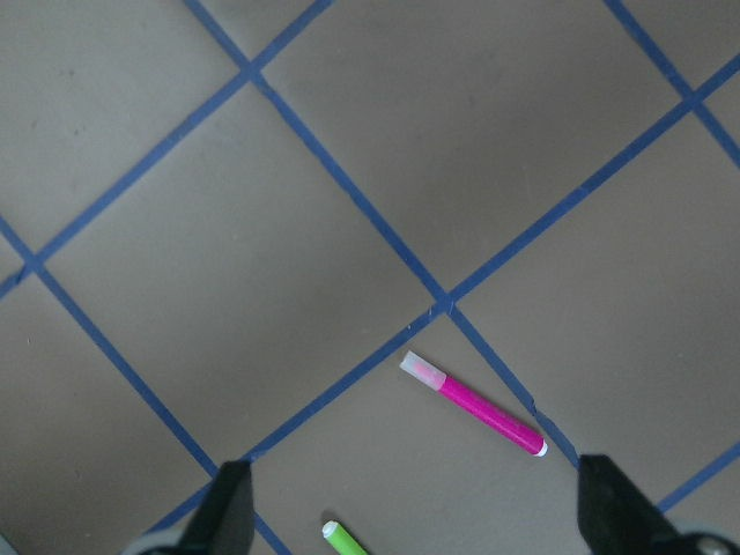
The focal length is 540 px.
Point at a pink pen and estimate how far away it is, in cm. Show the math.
Position in the image: (414, 364)
Edge pixels: (405, 358), (546, 451)
Span in the image = sqrt((546 - 405)^2 + (451 - 358)^2) = 169 px
Actual span: about 13.4 cm
Depth = focal length * actual span / span in the image = 540 * 13.4 / 169 = 42.8 cm
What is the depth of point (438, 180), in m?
0.418
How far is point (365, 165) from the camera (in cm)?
42.0
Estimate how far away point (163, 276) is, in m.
0.438
